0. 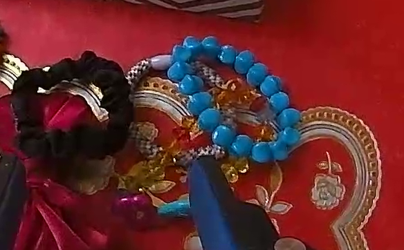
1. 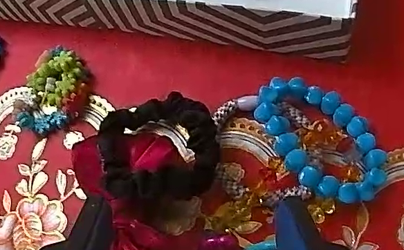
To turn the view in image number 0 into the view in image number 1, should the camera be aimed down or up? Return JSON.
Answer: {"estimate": "up"}
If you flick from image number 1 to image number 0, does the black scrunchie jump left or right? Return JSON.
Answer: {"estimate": "left"}
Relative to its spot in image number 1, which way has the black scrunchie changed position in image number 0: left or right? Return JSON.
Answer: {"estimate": "left"}
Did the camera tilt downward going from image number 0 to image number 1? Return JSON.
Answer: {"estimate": "no"}
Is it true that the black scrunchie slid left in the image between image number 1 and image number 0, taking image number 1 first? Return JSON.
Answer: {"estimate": "yes"}
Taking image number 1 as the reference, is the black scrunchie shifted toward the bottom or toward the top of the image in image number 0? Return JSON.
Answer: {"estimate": "toward the top"}
